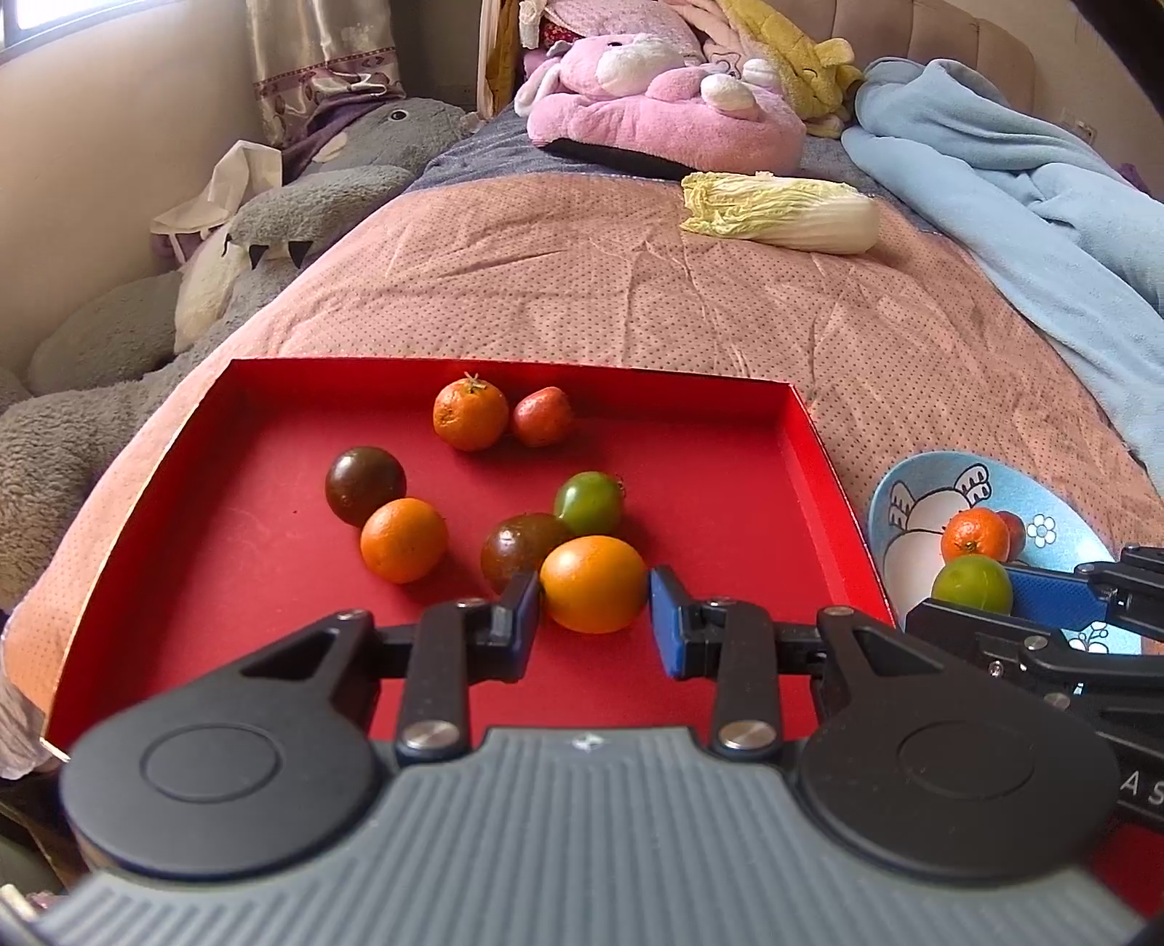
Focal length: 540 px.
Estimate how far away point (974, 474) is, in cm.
28.3
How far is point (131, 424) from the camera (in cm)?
54.6
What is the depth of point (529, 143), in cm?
69.2
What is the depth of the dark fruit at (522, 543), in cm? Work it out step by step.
Actual size ≈ 3.7 cm
Endpoints: (482, 573), (559, 517)
Apparent size = √((559 − 482)² + (573 − 517)²) = 95 px
Distance = focal length × actual size ÷ apparent size = 540 × 3.7 ÷ 95 = 21.0 cm
